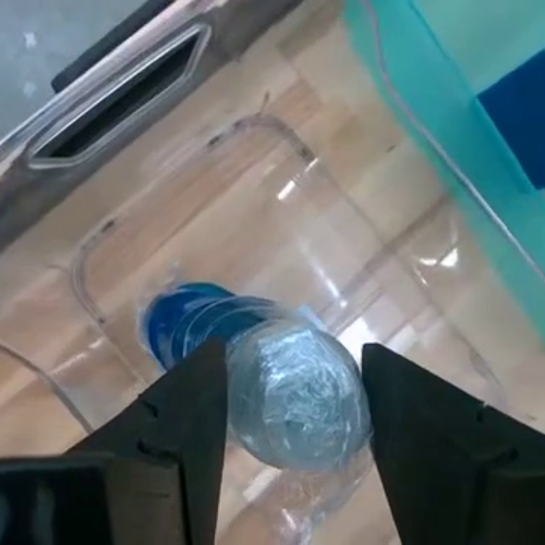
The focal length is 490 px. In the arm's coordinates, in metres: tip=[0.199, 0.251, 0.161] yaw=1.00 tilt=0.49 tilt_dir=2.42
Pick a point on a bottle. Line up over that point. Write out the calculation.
Bottle: pixel (289, 397)
Going straight down, the gripper lands at: (302, 362)
Error right in the picture ≈ -0.006 m
Error up in the picture ≈ -0.006 m
Picture right, in the arm's axes = (cos(yaw), sin(yaw)) = (cos(1.00), sin(1.00)) = (0.540, 0.841)
Picture up, in the arm's axes = (-sin(yaw), cos(yaw)) = (-0.841, 0.540)
Move = error right × picture right + error up × picture up = -0.006 × (0.540, 0.841) + (-0.006) × (-0.841, 0.540) = (0.002, -0.008) m
Goal = tip + move = (0.199, 0.251) + (0.002, -0.008) = (0.201, 0.243) m
Length of the move = √(0.002² + (-0.008)²) = 0.008 m
Already lined up (within 0.02 m)? 0.008 < 0.02, so yes
